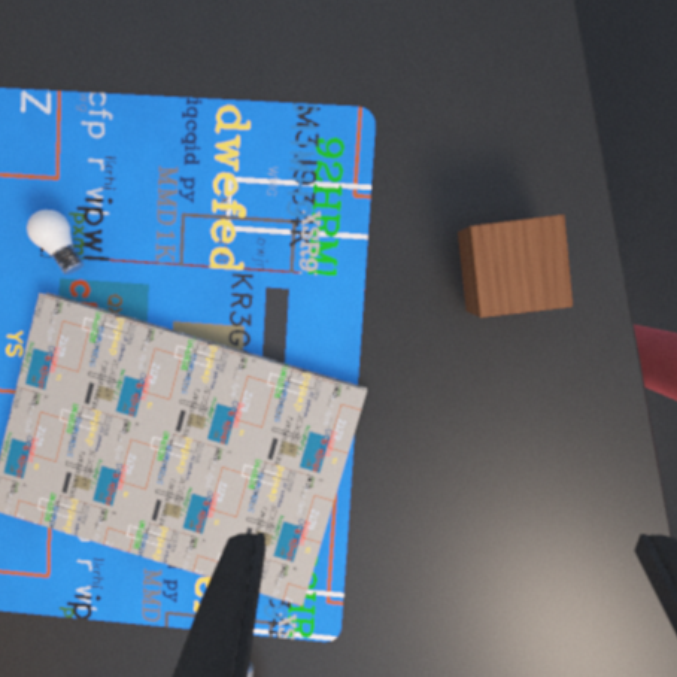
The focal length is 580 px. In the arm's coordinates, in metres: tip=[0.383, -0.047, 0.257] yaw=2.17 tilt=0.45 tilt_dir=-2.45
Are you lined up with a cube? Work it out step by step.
Cube: pixel (515, 266)
Spot straight below the gripper: (403, 371)
Gap right in the image ≈ 0.057 m
Gap up in the image ≈ 0.066 m
Image right, in the arm's axes = (cos(yaw), sin(yaw)) = (cos(2.17), sin(2.17)) = (-0.564, 0.826)
Image up, in the arm's axes = (-sin(yaw), cos(yaw)) = (-0.826, -0.564)
Move = gap right × image right + gap up × image up = 0.057 × (-0.564, 0.826) + 0.066 × (-0.826, -0.564) = (-0.087, 0.010) m
Goal = tip + move = (0.383, -0.047) + (-0.087, 0.010) = (0.296, -0.037) m
Length of the move = √((-0.087)² + 0.010²) = 0.088 m
Lined up (within 0.02 m)? 0.088 ≥ 0.02, so no
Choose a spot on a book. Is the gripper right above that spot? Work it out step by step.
Book: pixel (172, 443)
Spot straight below the gripper: (403, 371)
Gap right in the image ≈ -0.148 m
Gap up in the image ≈ -0.047 m
Image right, in the arm's axes = (cos(yaw), sin(yaw)) = (cos(2.17), sin(2.17)) = (-0.564, 0.826)
Image up, in the arm's axes = (-sin(yaw), cos(yaw)) = (-0.826, -0.564)
Move = gap right × image right + gap up × image up = -0.148 × (-0.564, 0.826) + (-0.047) × (-0.826, -0.564) = (0.122, -0.096) m
Goal = tip + move = (0.383, -0.047) + (0.122, -0.096) = (0.505, -0.143) m
Length of the move = √(0.122² + (-0.096)²) = 0.155 m
Lined up (within 0.02 m)? 0.155 ≥ 0.02, so no
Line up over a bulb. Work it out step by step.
Bulb: pixel (54, 239)
Spot straight below the gripper: (403, 371)
Gap right in the image ≈ -0.215 m
Gap up in the image ≈ 0.083 m
Image right, in the arm's axes = (cos(yaw), sin(yaw)) = (cos(2.17), sin(2.17)) = (-0.564, 0.826)
Image up, in the arm's axes = (-sin(yaw), cos(yaw)) = (-0.826, -0.564)
Move = gap right × image right + gap up × image up = -0.215 × (-0.564, 0.826) + 0.083 × (-0.826, -0.564) = (0.053, -0.224) m
Goal = tip + move = (0.383, -0.047) + (0.053, -0.224) = (0.436, -0.271) m
Length of the move = √(0.053² + (-0.224)²) = 0.230 m
Lined up to begin with (within 0.02 m)? 0.230 ≥ 0.02, so no
